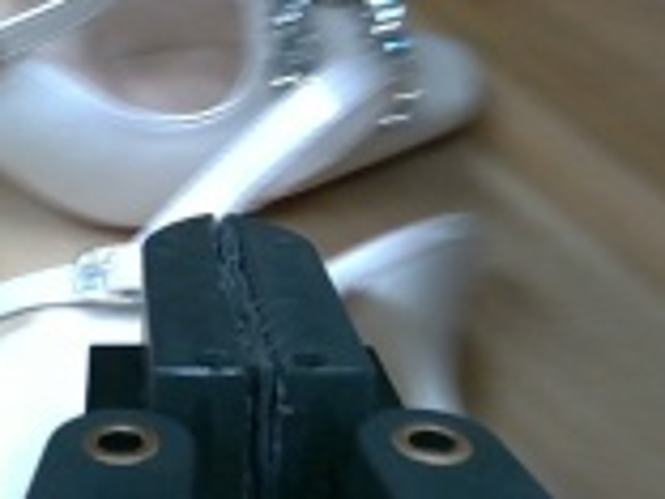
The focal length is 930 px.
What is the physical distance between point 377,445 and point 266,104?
18.6cm

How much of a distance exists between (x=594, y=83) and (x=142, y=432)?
26.9 centimetres

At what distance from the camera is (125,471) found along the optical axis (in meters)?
0.067

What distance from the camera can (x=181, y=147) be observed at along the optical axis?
24.5 cm

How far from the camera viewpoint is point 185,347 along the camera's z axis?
82 millimetres

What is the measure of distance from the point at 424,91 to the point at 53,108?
0.346 feet

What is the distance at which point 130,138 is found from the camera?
0.241 metres

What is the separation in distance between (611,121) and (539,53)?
36mm

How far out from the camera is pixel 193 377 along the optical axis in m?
0.079

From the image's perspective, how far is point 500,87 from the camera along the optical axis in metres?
0.307

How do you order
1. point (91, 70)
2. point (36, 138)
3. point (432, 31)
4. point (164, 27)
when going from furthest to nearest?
point (432, 31) > point (164, 27) > point (91, 70) > point (36, 138)

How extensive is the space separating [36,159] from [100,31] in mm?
51

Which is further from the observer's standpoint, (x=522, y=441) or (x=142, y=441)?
(x=522, y=441)

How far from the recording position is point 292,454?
0.080 m

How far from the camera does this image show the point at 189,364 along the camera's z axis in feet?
0.261

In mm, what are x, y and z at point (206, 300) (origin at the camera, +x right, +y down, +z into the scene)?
(-13, 5, 92)

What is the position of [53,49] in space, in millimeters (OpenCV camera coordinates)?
(-74, -53, 236)

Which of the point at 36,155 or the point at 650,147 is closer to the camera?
the point at 36,155

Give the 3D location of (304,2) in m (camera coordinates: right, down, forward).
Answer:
(-0.009, -0.071, 0.267)

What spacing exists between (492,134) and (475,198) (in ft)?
0.079

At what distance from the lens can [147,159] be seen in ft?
0.802

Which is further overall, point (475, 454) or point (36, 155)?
point (36, 155)

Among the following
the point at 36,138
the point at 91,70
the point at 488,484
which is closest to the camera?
the point at 488,484
